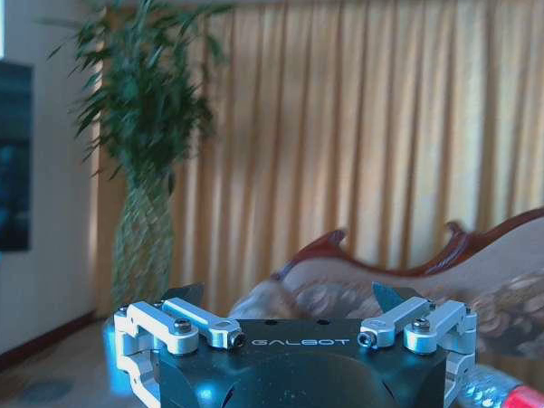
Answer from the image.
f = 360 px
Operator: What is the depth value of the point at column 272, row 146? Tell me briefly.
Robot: The depth of the point at column 272, row 146 is 244.3 cm.
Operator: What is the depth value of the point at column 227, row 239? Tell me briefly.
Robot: The depth of the point at column 227, row 239 is 251.2 cm.
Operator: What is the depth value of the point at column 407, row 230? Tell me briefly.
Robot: The depth of the point at column 407, row 230 is 230.1 cm.
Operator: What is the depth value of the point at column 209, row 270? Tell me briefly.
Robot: The depth of the point at column 209, row 270 is 253.7 cm.
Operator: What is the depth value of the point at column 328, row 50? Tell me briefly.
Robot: The depth of the point at column 328, row 50 is 235.2 cm.
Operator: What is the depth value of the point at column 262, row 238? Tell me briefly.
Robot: The depth of the point at column 262, row 238 is 249.5 cm.
